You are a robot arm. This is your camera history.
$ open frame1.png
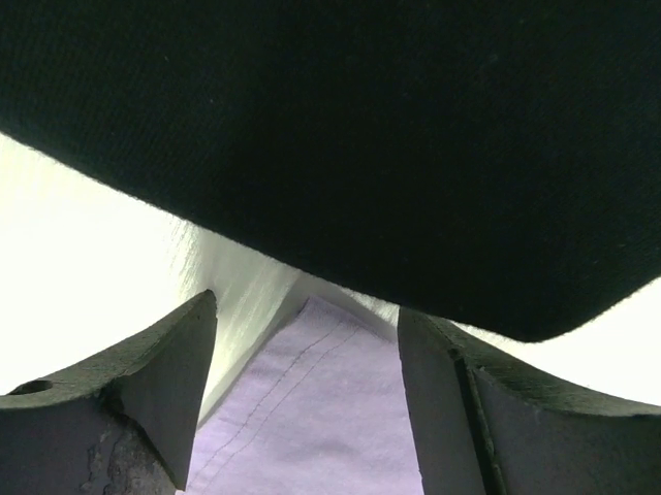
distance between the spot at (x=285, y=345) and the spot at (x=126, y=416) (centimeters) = 8.7
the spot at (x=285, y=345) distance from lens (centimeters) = 15.8
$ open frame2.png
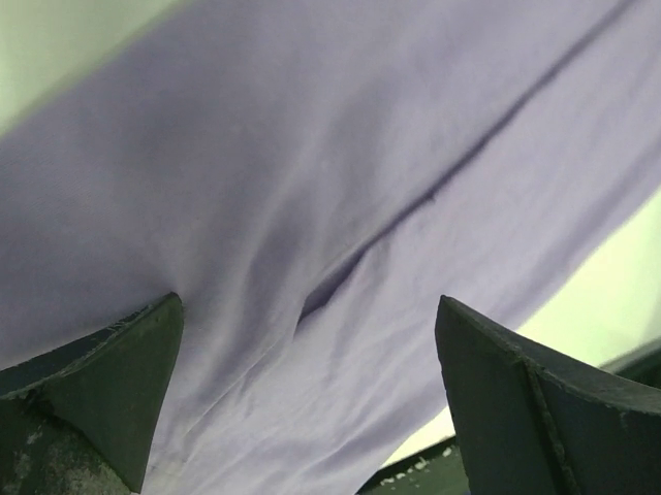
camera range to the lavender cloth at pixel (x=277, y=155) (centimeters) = 15.0
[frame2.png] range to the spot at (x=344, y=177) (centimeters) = 16.9
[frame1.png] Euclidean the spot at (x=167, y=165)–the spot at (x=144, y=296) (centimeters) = 9.6
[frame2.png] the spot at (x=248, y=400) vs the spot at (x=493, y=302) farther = spot at (x=493, y=302)
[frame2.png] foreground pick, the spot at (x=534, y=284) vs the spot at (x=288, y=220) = spot at (x=288, y=220)
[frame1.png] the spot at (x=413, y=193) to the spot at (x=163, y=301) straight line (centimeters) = 10.9
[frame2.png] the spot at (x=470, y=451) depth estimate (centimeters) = 11.7
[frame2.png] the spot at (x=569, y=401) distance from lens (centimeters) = 7.4
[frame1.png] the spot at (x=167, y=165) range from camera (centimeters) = 6.3
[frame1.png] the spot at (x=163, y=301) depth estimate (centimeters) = 14.7
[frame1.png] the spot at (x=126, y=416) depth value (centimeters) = 7.3
